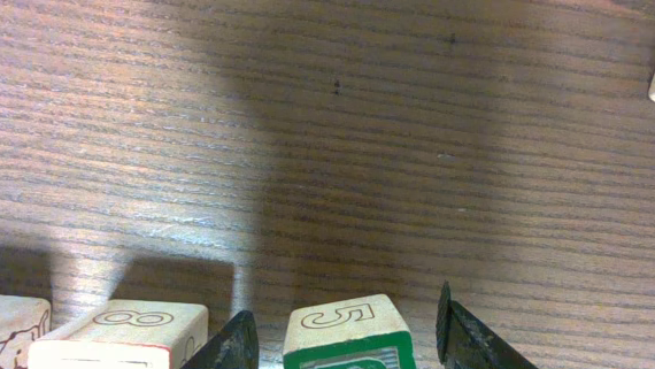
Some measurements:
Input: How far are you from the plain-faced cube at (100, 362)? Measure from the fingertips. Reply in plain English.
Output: Distance from the fingertips to the plain-faced cube at (100, 362): 2.1 in.
